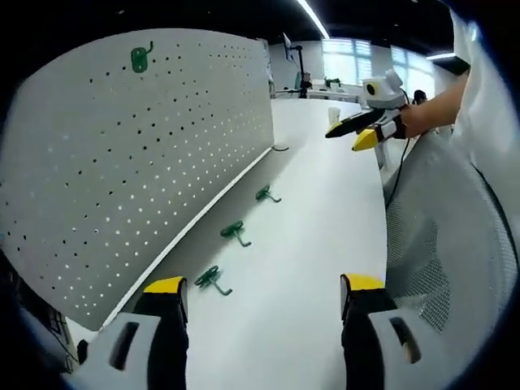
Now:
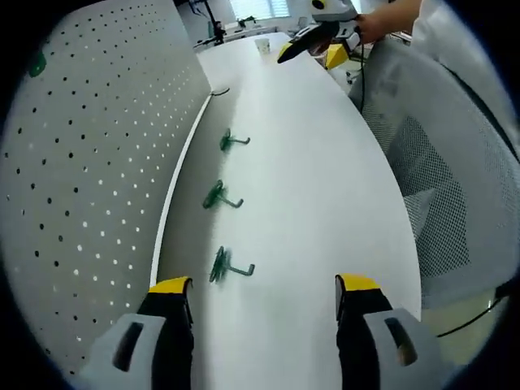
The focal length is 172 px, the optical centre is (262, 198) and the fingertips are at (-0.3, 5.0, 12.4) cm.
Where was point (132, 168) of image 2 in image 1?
[172, 188]
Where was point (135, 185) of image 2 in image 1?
[169, 202]
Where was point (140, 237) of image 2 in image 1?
[155, 239]
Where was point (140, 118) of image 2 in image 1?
[196, 152]
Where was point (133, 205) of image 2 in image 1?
[161, 215]
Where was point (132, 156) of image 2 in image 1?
[177, 179]
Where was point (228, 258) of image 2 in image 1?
[218, 276]
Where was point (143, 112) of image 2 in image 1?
[201, 148]
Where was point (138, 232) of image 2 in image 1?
[155, 235]
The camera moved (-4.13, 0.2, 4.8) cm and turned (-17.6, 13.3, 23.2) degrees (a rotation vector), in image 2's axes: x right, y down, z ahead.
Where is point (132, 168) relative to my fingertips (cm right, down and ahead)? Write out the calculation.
Match in image 1: (172, 188)
Lens distortion: too large to triangulate
Depth by eye ~ 17.8 cm
Right of the camera ~ -17.3 cm
Down from the camera ~ -4.0 cm
From the fingertips = (right, down, depth) - fingertips = (-17.3, -4.0, 17.8) - (-0.3, 5.0, 12.4) = (-17.0, -9.0, 5.4) cm
Is that point where the fingertips would close? no
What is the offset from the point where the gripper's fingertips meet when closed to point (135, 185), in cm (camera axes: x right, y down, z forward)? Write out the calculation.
Match in image 1: (169, 202)
Lens distortion: too large to triangulate
Depth by eye ~ 18.6 cm
Right of the camera ~ -17.2 cm
Down from the camera ~ -1.7 cm
From the fingertips = (right, down, depth) - fingertips = (-17.2, -1.7, 18.6) - (-0.3, 5.0, 12.4) = (-16.9, -6.7, 6.2) cm
Is that point where the fingertips would close? no
